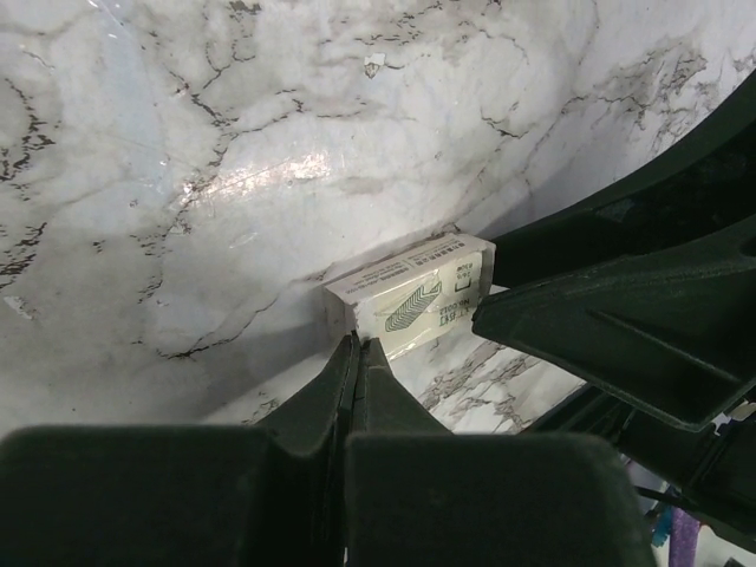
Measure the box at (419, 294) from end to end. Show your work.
Actual span: about 6.2 cm
Opposite edges: (331, 334), (492, 263)
Apparent span = sqrt((492 - 331)^2 + (334 - 263)^2) = 176 px
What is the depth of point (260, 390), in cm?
14.6
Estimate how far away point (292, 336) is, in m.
0.145
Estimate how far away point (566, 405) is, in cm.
32.7
